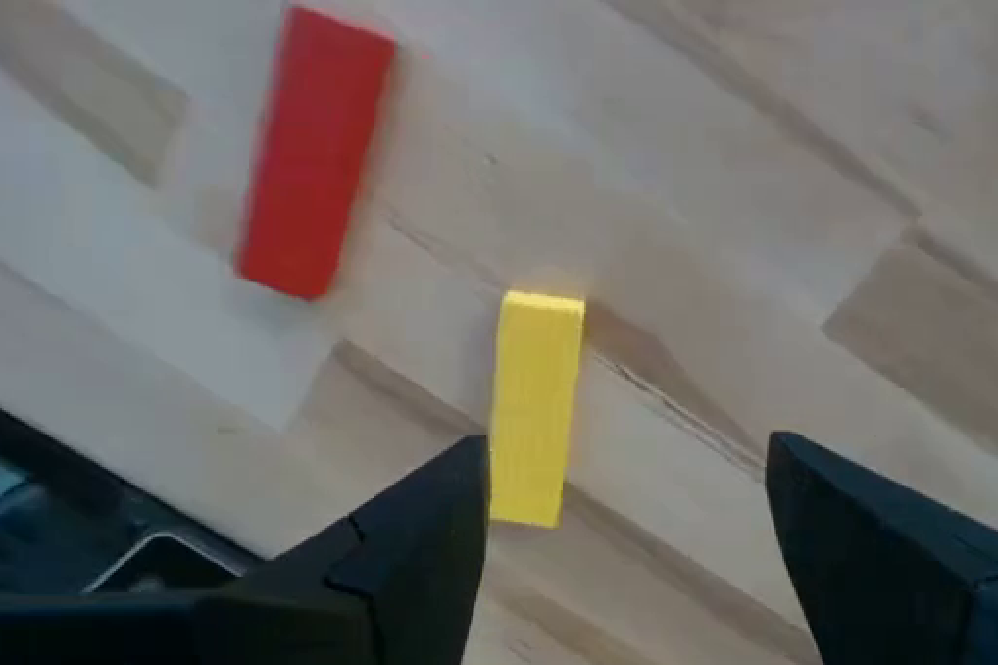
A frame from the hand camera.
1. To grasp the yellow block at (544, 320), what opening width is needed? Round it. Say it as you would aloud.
One inch.
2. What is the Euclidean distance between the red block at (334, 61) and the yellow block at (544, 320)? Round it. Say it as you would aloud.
Three inches.
